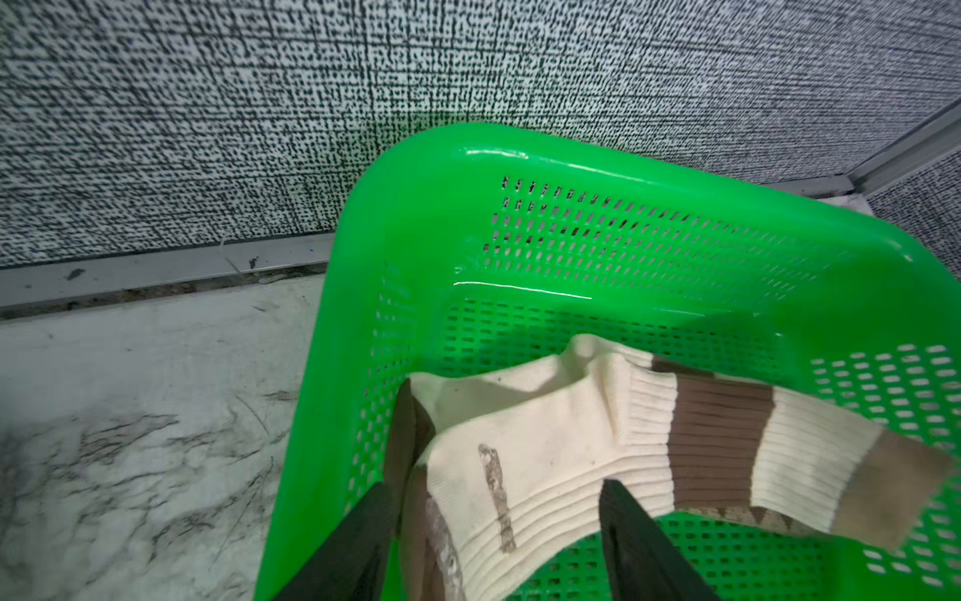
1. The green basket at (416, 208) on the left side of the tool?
yes
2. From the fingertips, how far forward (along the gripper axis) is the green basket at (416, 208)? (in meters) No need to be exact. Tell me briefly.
The green basket at (416, 208): 0.09 m.
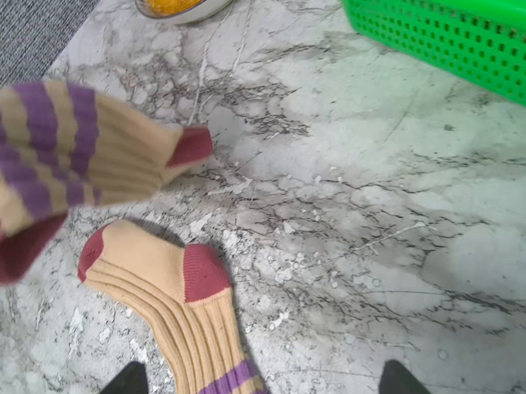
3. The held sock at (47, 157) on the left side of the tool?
yes
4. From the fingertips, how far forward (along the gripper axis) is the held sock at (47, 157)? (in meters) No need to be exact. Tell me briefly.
The held sock at (47, 157): 0.08 m.
